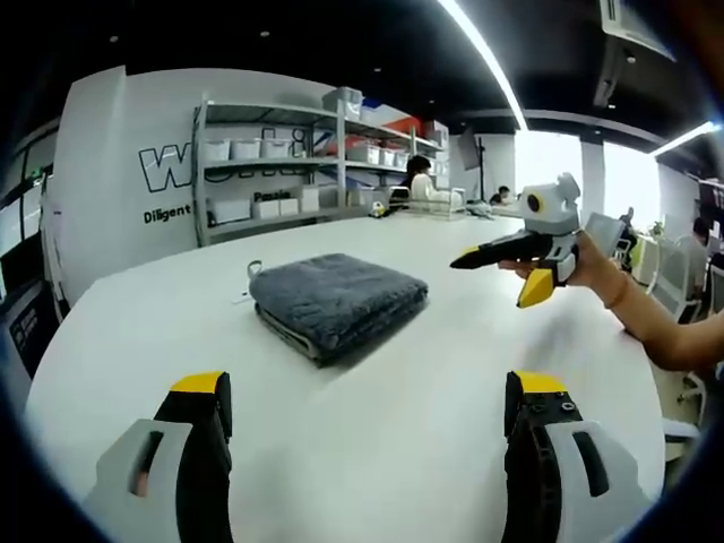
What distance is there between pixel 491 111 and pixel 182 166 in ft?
18.595

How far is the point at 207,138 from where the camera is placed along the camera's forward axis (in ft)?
5.912

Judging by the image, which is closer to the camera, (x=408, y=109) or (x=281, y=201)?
(x=281, y=201)

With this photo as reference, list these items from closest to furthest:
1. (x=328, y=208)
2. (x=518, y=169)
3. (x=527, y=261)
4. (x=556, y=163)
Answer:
1. (x=527, y=261)
2. (x=328, y=208)
3. (x=556, y=163)
4. (x=518, y=169)

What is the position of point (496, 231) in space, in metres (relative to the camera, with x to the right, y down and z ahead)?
(0.582, -0.179, 0.953)

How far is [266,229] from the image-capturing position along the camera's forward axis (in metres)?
2.545

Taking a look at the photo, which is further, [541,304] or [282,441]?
[541,304]

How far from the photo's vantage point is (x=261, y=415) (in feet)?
0.489

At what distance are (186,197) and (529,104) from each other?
235.78 inches

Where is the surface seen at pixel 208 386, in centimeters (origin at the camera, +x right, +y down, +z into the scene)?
(-7.0, 5.1, 8.1)

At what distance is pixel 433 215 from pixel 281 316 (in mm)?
1254

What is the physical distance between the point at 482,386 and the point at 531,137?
6.428m

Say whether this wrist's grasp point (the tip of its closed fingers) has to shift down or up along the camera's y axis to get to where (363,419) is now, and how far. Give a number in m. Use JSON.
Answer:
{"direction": "down", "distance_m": 0.058}

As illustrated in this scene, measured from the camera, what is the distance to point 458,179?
5.307 metres

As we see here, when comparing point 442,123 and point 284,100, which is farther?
point 442,123

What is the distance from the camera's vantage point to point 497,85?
2.704 metres

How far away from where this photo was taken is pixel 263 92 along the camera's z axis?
211.4cm

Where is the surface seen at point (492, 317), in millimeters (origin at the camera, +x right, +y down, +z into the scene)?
(167, 61, 282)

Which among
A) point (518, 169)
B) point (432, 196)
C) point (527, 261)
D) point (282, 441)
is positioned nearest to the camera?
point (282, 441)

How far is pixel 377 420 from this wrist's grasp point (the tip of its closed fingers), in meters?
0.065

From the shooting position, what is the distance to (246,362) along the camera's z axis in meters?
0.209

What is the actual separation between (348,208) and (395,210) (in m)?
1.237

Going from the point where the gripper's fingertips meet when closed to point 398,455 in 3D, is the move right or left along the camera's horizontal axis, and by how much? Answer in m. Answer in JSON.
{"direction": "right", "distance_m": 0.024}

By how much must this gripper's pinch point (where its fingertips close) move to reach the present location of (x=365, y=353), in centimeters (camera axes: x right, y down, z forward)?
(0.2, 3.2, 10.6)

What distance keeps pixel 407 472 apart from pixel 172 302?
44.0 centimetres

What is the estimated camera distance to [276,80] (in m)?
2.170

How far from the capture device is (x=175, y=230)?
1803 mm
